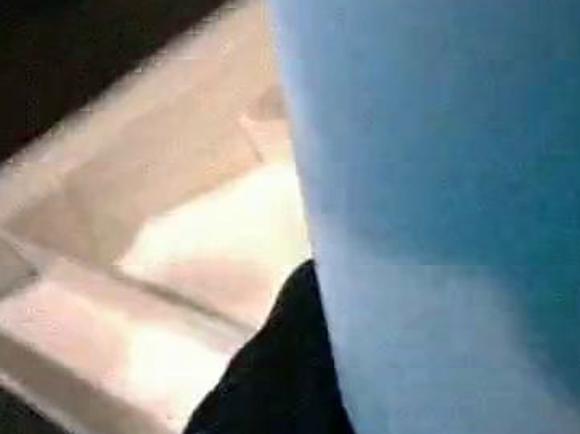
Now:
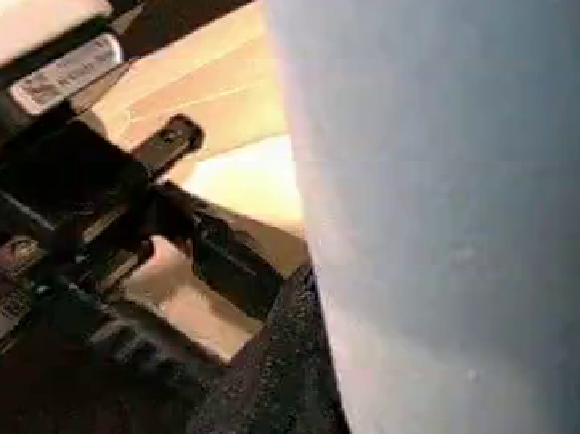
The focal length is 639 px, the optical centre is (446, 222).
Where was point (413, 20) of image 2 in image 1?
out of view
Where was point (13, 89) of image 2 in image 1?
out of view
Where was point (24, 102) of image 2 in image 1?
out of view
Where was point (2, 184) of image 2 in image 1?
out of view
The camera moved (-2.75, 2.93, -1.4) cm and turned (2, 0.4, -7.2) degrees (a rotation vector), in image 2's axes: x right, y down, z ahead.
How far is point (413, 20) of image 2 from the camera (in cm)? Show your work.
In image 1: out of view, so can't triangulate
Depth ≈ 4.0 cm
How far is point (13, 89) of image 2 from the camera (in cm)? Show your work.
In image 1: out of view, so can't triangulate
Depth ≈ 18.0 cm
